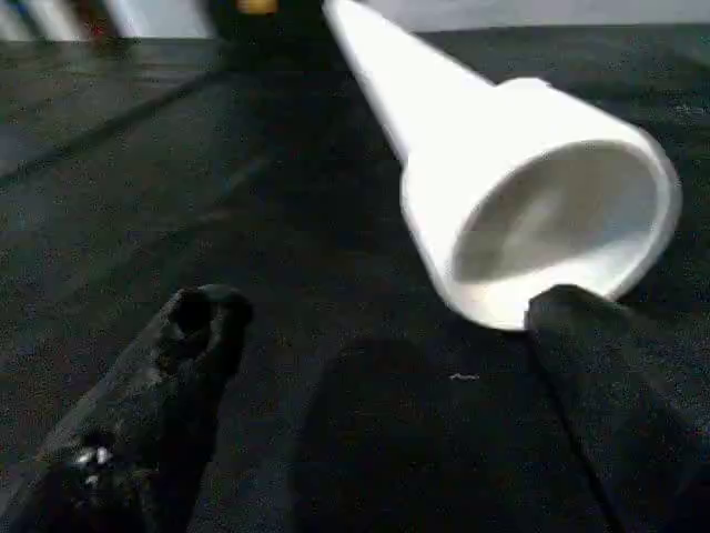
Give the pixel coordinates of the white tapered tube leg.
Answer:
[499,189]

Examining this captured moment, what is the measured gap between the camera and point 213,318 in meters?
0.082

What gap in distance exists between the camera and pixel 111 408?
0.059 metres

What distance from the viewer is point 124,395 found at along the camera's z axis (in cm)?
6.1

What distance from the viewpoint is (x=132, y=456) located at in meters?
0.057
